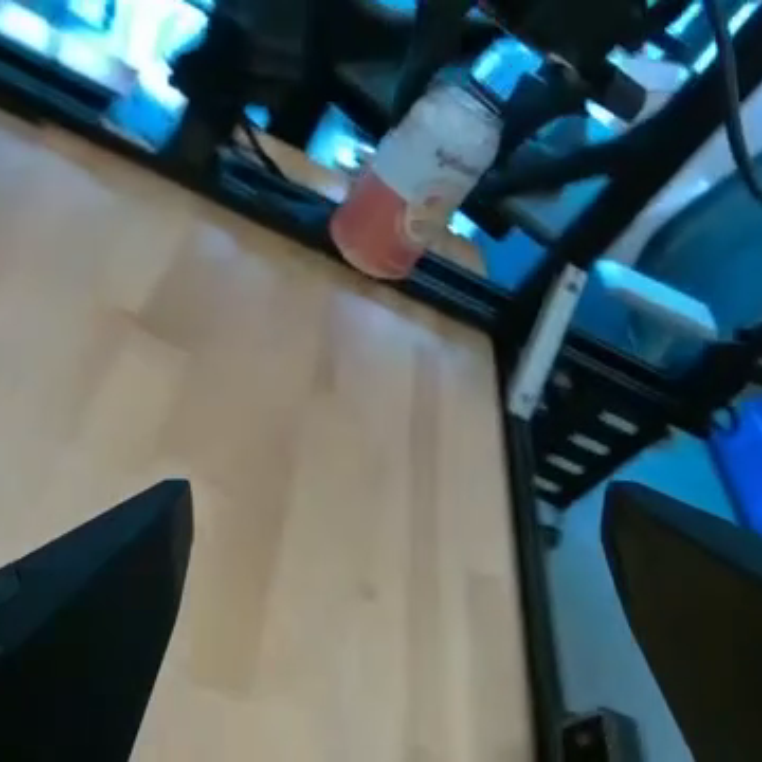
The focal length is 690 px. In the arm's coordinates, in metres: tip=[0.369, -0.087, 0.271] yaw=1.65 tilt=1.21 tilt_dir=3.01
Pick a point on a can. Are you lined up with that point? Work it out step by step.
Can: pixel (437, 151)
Spot straight below the gripper: below the picture
Gap right in the picture ≈ 0.095 m
Gap up in the picture ≈ 0.342 m
Picture right, in the arm's axes = (cos(yaw), sin(yaw)) = (cos(1.65), sin(1.65)) = (-0.079, 0.997)
Picture up, in the arm's axes = (-sin(yaw), cos(yaw)) = (-0.997, -0.079)
Move = gap right × picture right + gap up × picture up = 0.095 × (-0.079, 0.997) + 0.342 × (-0.997, -0.079) = (-0.348, 0.068) m
Goal = tip + move = (0.369, -0.087) + (-0.348, 0.068) = (0.021, -0.019) m
Length of the move = √((-0.348)² + 0.068²) = 0.355 m
Lined up (within 0.02 m)? 0.355 ≥ 0.02, so no
